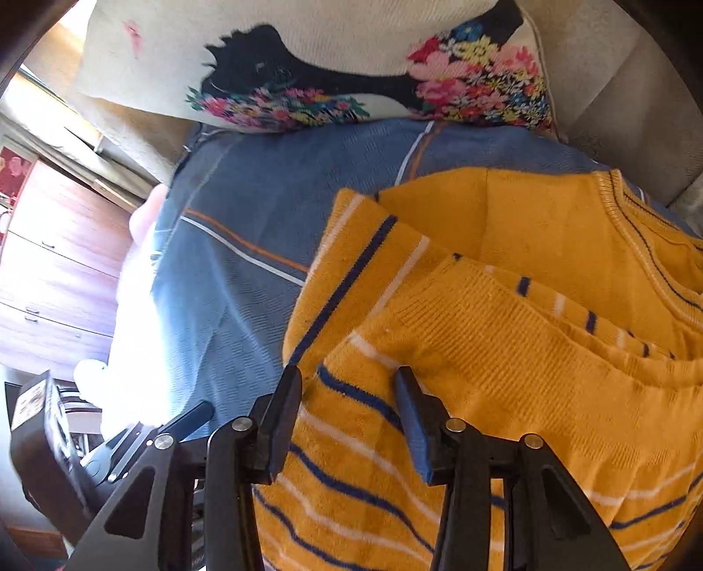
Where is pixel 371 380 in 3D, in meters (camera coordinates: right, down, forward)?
(0.010, 0.033, 0.111)

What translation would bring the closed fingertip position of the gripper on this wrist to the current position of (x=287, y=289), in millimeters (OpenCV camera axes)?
(-41, -45, 46)

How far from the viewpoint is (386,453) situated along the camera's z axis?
10.5 centimetres

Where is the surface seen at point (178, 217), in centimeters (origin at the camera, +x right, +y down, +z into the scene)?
(-19.3, -9.7, 25.4)

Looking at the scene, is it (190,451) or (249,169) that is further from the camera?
(249,169)

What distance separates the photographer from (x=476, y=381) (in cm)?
9.8

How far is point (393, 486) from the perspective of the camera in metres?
0.101

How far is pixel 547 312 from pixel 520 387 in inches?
1.34

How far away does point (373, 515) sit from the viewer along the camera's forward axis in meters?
0.096

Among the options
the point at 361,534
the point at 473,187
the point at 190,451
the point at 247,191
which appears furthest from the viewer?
the point at 247,191

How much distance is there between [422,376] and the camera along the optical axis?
4.22 inches

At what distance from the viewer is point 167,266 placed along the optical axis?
0.239 meters

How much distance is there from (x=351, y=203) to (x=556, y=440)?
0.498 feet

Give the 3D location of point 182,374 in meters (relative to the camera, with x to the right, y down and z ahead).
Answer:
(-0.146, 0.064, 0.201)

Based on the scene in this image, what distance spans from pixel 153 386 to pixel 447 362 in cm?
27.3

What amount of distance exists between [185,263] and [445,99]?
0.257m

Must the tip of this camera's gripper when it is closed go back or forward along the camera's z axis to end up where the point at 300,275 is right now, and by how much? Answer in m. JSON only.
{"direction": "forward", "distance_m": 0.045}

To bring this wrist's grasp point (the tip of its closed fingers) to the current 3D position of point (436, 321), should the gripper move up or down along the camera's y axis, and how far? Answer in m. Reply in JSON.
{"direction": "up", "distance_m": 0.028}

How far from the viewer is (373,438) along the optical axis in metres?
0.106

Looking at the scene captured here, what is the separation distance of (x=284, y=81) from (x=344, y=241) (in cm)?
11.2

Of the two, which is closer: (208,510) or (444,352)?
(208,510)

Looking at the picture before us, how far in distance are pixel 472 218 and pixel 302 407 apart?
0.422 ft

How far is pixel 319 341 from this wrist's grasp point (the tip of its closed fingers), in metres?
0.023

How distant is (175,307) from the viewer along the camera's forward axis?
0.727ft

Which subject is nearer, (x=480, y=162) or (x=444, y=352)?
(x=444, y=352)

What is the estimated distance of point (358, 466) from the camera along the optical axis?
4.06 inches

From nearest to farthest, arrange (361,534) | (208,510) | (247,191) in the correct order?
(208,510)
(361,534)
(247,191)
